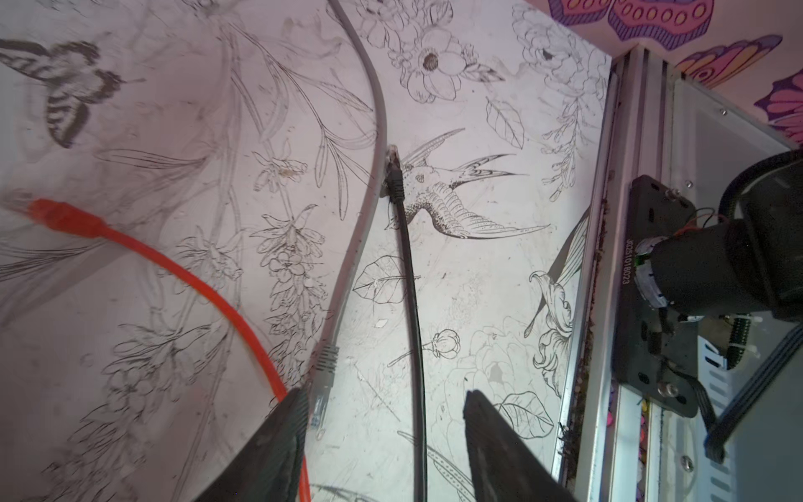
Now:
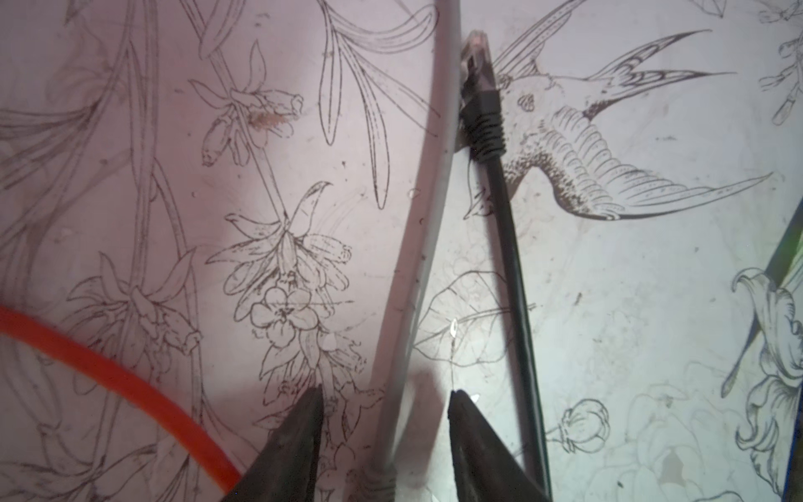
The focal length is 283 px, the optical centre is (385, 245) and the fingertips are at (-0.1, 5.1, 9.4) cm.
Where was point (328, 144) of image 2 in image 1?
[318, 187]
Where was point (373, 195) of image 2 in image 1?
[338, 213]
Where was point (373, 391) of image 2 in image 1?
[330, 310]
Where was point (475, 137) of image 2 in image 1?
[391, 190]
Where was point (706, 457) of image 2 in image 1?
[515, 370]
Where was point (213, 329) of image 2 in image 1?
[249, 269]
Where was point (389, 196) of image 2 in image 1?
[347, 214]
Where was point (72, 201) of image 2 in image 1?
[186, 200]
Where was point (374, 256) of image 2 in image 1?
[336, 242]
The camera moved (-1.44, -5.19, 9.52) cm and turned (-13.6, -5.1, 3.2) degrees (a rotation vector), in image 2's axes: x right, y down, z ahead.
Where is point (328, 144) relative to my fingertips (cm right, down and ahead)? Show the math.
Match in image 1: (318, 187)
Lens distortion: small, but non-square pixels can throw off triangulation
Depth ≈ 10.6 cm
Right of the camera ≈ -2.1 cm
Down from the camera ≈ -3.5 cm
From the fingertips = (right, down, depth) − fingertips = (-2.1, -3.5, 10.6) − (-0.1, 5.1, 9.4) = (-2.0, -8.6, 1.2) cm
Between the fingers? no
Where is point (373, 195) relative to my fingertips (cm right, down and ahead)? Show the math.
Match in image 1: (338, 213)
Lens distortion: small
With the camera's turn undone = (338, 213) rotated by (13.6, 5.1, -3.2) degrees = (358, 145)
Shift in y = 145 − 195 = -50 px
Pixels from centre = 145 − 245 = -100 px
Depth = (focal length × move down − pixels from centre × move ahead) / shift = (283 × (-5.19) − (-100) × 9.52) / (-50) = (-1468.77 − (-952)) / (-50) = -516.77 / (-50) = 10.3 cm
Right of the camera = (x − centre x) × depth / focal length = (373 − 385) × 10.3 / 283 = -0.4 cm
Down from the camera = (y − centre y) × depth / focal length = (195 − 245) × 10.3 / 283 = -1.8 cm
From the fingertips = (right, down, depth) − fingertips = (-0.4, -1.8, 10.3) − (-0.1, 5.1, 9.4) = (-0.3, -6.9, 0.9) cm
Between the fingers? no
